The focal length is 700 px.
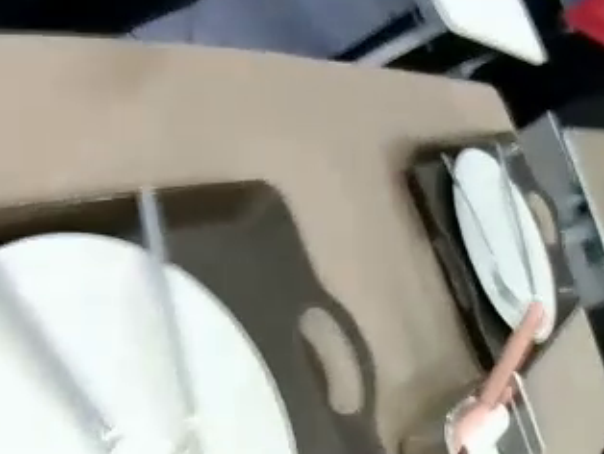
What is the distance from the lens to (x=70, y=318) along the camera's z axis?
0.358 metres

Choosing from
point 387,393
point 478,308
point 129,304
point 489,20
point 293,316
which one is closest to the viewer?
point 129,304

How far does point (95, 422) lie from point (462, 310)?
1.611ft

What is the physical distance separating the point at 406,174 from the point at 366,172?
8.3cm

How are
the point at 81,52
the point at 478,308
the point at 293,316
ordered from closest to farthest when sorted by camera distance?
the point at 81,52, the point at 293,316, the point at 478,308

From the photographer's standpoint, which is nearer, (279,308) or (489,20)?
(279,308)

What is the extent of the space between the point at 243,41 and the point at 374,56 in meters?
0.815

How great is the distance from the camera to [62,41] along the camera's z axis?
1.468 feet

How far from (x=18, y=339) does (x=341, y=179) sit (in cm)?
38.1

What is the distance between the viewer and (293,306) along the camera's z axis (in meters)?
0.523

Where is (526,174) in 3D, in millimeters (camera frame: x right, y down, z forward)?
(356, -89, 1079)

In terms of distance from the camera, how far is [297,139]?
0.616 m

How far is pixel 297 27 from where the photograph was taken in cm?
246.3

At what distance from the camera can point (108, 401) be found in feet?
1.175

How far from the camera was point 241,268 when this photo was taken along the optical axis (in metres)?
0.497

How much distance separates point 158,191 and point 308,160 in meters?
0.213

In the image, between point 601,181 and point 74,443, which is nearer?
point 74,443

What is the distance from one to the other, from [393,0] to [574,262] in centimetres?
183.8

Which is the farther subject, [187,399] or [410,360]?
[410,360]

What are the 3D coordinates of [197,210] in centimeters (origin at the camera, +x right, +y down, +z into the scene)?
(-7.1, -1.2, 47.1)

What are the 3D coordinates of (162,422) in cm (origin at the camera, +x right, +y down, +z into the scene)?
(-8.0, 10.8, 37.8)

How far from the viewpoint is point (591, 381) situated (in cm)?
100.4

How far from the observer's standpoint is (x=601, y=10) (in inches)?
64.37
